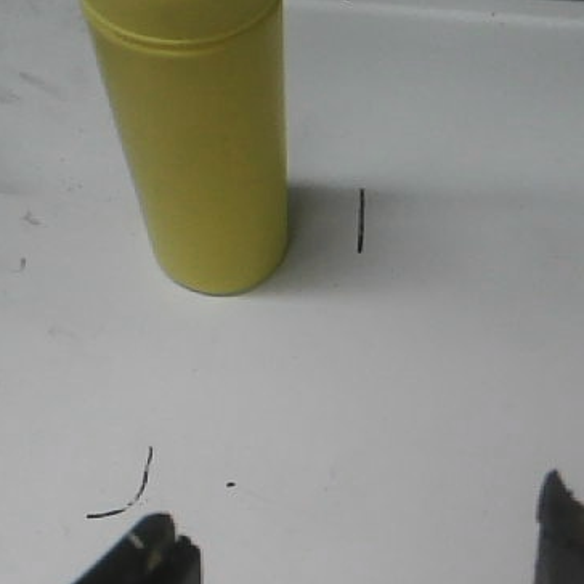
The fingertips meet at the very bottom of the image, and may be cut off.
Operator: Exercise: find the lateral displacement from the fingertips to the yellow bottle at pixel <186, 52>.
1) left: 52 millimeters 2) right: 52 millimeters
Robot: 1) left: 52 millimeters
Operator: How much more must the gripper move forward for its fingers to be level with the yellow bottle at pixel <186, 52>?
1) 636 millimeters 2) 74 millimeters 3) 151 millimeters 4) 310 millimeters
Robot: 3) 151 millimeters
